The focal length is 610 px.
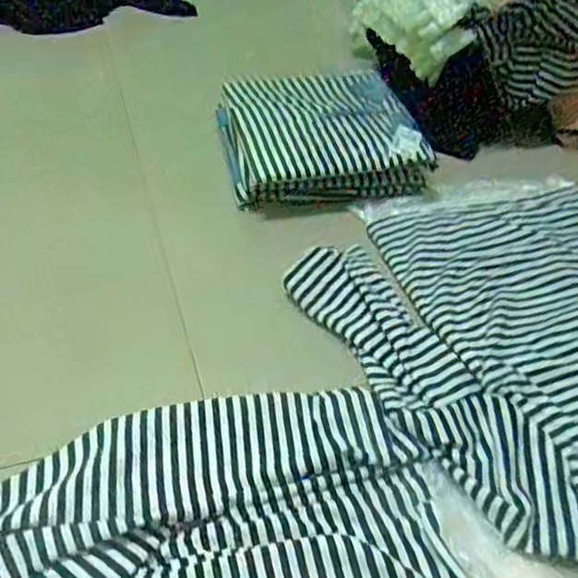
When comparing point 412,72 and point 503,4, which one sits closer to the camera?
point 503,4

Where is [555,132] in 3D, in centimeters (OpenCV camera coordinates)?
(42.4, -24.9, 97.1)

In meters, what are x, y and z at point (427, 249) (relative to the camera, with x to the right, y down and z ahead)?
(0.179, -0.050, 0.784)

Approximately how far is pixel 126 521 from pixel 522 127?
0.83 meters

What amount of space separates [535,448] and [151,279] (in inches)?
18.33

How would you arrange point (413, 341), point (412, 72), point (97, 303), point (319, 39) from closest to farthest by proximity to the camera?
point (413, 341) < point (97, 303) < point (412, 72) < point (319, 39)

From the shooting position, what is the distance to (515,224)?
81.3 centimetres

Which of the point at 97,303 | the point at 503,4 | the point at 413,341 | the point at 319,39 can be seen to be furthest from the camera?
the point at 319,39

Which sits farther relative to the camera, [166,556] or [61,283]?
[61,283]

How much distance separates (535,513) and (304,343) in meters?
0.28

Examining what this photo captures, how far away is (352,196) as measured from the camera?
84.1cm

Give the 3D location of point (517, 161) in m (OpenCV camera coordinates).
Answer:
(0.377, -0.211, 1.004)

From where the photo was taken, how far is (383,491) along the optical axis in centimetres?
53.7

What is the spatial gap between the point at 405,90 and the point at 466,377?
55.3 cm

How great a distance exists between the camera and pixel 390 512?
524 mm

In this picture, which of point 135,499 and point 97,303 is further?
point 97,303

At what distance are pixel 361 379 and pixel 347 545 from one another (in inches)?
6.92

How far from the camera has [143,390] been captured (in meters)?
0.74

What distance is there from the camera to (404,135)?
84.4 centimetres

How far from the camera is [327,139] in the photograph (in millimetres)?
852

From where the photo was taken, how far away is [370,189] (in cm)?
84.4

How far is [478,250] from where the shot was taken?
2.560 feet

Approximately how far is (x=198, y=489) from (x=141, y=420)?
91 mm
